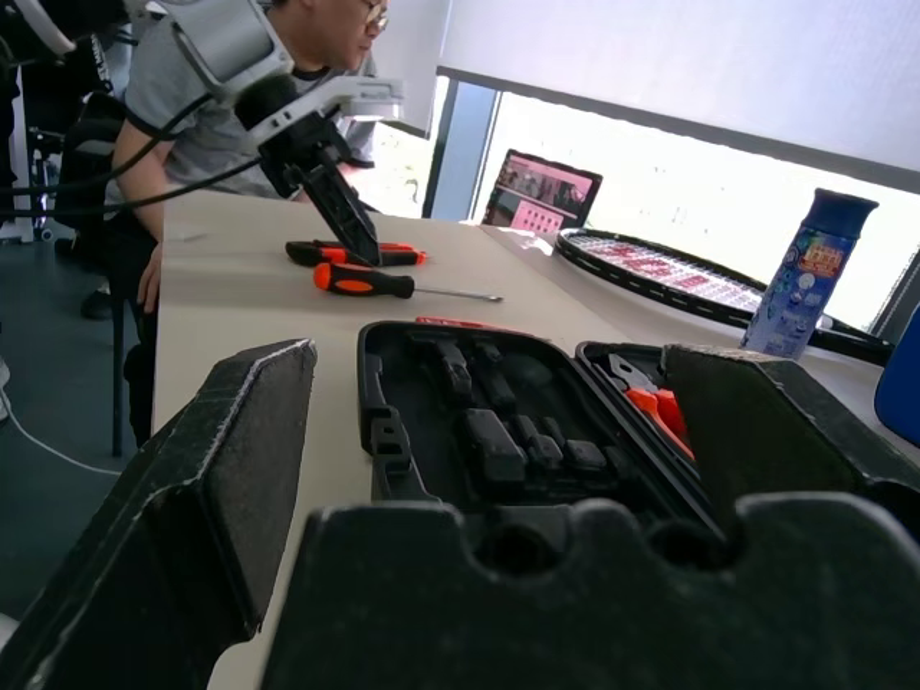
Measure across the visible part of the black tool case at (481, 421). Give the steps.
Actual size: about 15.8 cm
Endpoints: (360, 412), (658, 435)
Apparent size = sqrt((658 - 360)^2 + (435 - 412)^2) = 299 px
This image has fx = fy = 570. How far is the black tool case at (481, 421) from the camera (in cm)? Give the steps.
Depth = focal length * actual size / apparent size = 570 * 15.8 / 299 = 30.1 cm
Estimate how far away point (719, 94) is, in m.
0.845
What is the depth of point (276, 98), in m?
0.378
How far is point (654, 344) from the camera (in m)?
0.521
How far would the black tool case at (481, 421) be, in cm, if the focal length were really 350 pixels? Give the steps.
Depth = focal length * actual size / apparent size = 350 * 15.8 / 299 = 18.5 cm
